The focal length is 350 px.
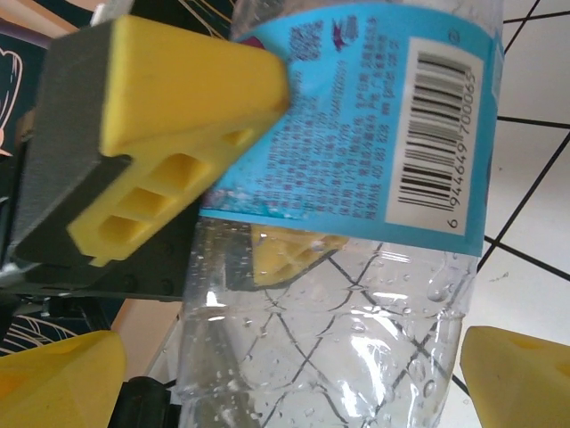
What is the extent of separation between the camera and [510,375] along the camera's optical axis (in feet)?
0.241

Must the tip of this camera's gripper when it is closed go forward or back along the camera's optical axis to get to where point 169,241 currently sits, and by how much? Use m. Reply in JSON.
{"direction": "forward", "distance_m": 0.043}

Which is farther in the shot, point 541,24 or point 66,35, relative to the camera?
point 541,24

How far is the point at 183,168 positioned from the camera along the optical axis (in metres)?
0.082

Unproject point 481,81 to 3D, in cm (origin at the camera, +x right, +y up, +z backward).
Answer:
(4.2, 2.9, -7.5)

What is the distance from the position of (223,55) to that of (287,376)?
2.84 inches

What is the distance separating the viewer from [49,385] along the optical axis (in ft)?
0.215

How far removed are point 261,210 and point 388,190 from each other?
0.086 feet

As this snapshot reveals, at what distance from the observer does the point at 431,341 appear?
79 mm

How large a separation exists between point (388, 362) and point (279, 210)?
42 millimetres

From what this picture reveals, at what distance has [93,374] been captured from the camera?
0.079 metres

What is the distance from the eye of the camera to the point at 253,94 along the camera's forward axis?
0.073 m

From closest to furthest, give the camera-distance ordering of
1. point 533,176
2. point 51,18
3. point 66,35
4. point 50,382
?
point 50,382
point 66,35
point 533,176
point 51,18

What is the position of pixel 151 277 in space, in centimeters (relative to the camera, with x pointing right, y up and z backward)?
(-4.8, -2.2, -12.8)

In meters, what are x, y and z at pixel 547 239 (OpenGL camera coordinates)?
(0.181, -0.015, -0.240)

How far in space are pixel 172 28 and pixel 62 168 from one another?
37mm

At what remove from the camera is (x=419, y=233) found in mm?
70

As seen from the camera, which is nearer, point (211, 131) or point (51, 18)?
point (211, 131)

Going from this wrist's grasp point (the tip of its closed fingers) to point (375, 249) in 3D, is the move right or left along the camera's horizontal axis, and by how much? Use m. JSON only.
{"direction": "right", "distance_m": 0.017}

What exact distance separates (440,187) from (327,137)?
0.083 feet

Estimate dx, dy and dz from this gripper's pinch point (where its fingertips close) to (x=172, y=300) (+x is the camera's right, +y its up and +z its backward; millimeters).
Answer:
(-46, 2, -45)

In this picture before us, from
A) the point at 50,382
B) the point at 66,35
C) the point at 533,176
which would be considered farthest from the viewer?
the point at 533,176

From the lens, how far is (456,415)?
0.794 feet

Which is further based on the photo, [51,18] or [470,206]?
[51,18]

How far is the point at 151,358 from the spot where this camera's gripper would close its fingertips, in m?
0.763

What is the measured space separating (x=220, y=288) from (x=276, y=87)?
0.156 ft

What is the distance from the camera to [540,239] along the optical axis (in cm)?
24.4
